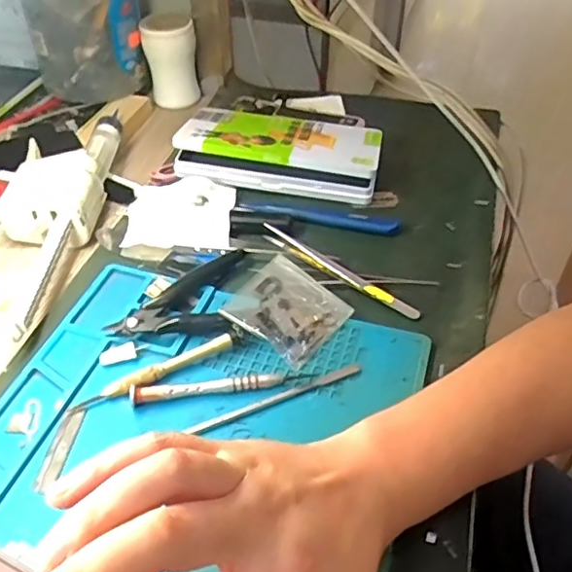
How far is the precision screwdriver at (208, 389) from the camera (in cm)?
38.1
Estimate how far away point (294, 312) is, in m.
0.42
